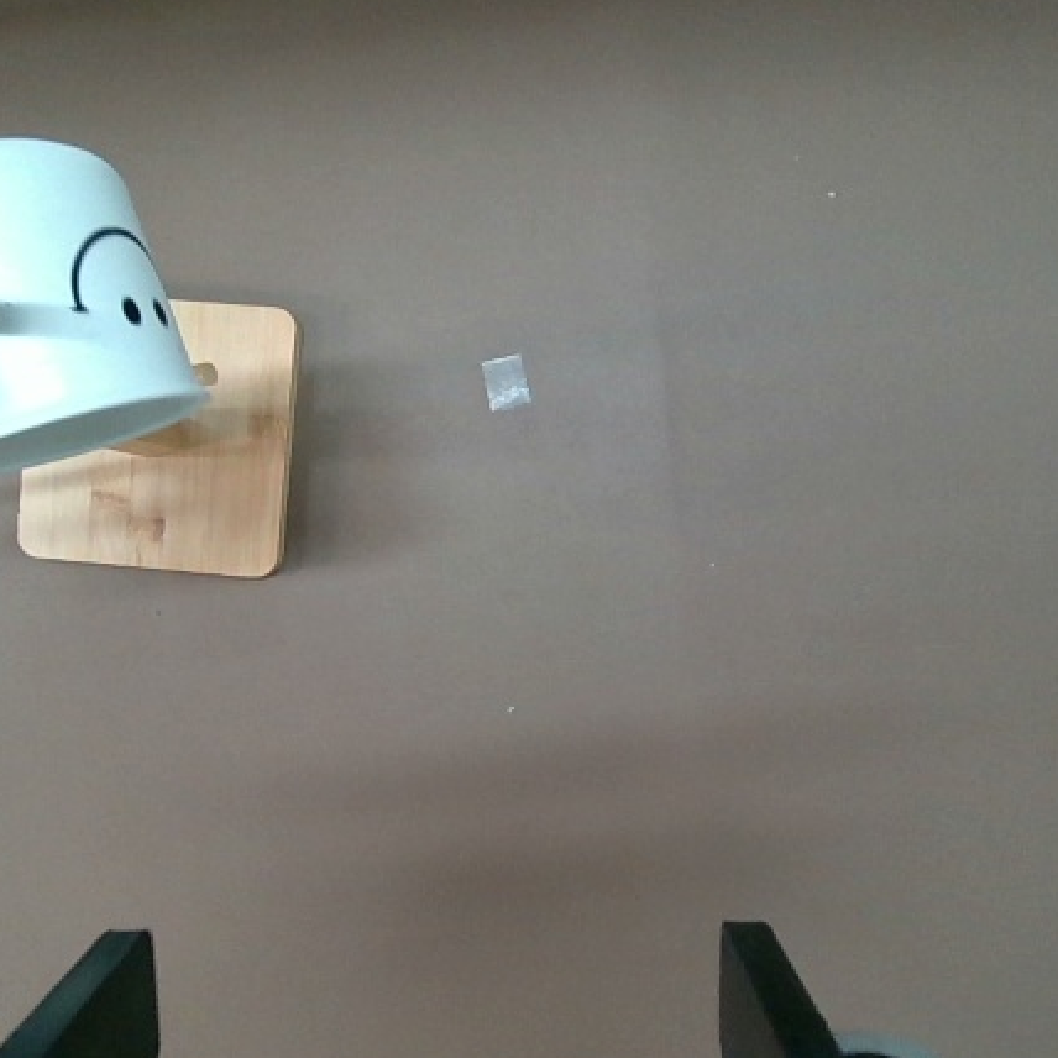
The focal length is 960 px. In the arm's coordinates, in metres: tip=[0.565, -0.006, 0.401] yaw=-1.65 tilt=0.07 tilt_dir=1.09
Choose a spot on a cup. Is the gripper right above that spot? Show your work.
Cup: pixel (43, 354)
Spot straight below the gripper: (534, 650)
Error right in the image: about -0.128 m
Error up in the image: about 0.124 m
Image right, in the arm's axes = (cos(yaw), sin(yaw)) = (cos(-1.65), sin(-1.65)) = (-0.079, -0.997)
Image up, in the arm's axes = (-sin(yaw), cos(yaw)) = (0.997, -0.079)
Move = error right * image right + error up * image up = -0.128 * (-0.079, -0.997) + 0.124 * (0.997, -0.079) = (0.134, 0.118) m
Goal = tip + move = (0.565, -0.006) + (0.134, 0.118) = (0.699, 0.112) m
Distance to move = sqrt(0.134^2 + 0.118^2) = 0.179 m
Lined up (within 0.02 m)? 0.179 >= 0.02, so no
